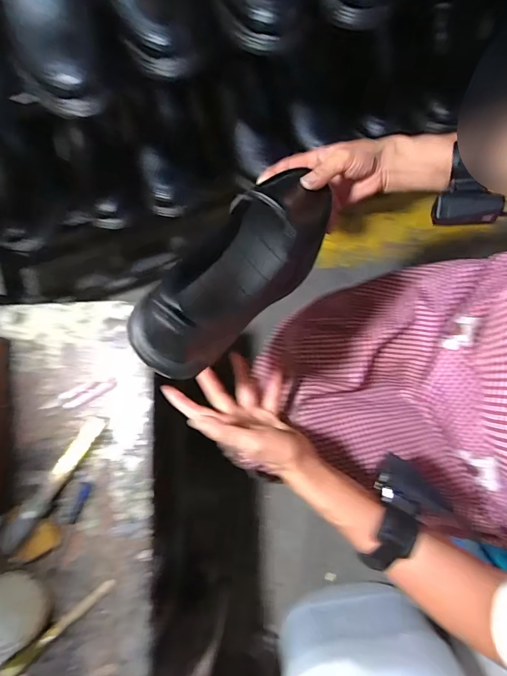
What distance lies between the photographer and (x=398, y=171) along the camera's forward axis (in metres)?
0.422

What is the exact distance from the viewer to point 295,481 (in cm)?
33.8

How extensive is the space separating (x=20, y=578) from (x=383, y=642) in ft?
1.786

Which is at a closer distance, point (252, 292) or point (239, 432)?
point (239, 432)

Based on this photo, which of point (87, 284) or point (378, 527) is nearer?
point (378, 527)

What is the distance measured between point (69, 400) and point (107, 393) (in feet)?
0.180

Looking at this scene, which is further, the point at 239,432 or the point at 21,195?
the point at 21,195

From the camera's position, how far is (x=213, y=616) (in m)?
0.719

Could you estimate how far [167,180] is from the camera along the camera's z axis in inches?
22.99

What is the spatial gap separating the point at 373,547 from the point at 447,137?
0.426 m

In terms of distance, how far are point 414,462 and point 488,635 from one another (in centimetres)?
17.2

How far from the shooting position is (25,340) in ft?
1.864

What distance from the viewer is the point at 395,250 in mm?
976

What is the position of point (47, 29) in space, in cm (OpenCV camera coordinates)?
(-18.6, -28.1, 36.3)

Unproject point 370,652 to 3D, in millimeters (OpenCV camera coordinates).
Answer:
(181, 485, 557)

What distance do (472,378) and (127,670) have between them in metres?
0.546

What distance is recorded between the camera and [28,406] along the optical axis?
0.547 m

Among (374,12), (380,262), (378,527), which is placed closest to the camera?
(378,527)

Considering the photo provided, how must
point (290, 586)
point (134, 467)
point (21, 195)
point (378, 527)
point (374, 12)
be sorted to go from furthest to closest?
point (290, 586) > point (21, 195) > point (134, 467) > point (374, 12) > point (378, 527)

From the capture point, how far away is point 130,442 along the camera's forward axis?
1.736 feet

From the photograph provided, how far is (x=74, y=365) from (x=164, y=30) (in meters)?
0.420

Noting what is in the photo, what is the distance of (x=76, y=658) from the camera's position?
475 millimetres

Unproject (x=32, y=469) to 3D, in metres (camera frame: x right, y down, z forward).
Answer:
(-0.302, 0.182, 0.533)
